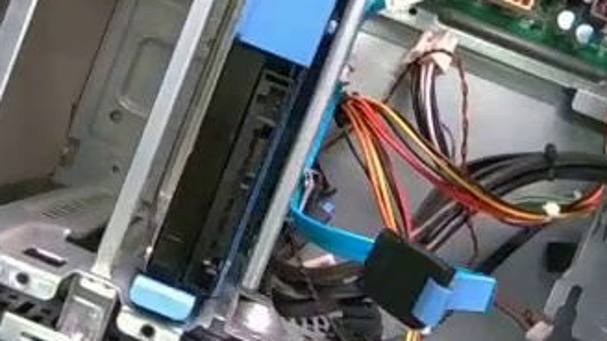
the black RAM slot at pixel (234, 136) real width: 0.7 inches
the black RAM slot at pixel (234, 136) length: 2.6 inches
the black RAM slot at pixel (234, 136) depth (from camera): 7.6 inches
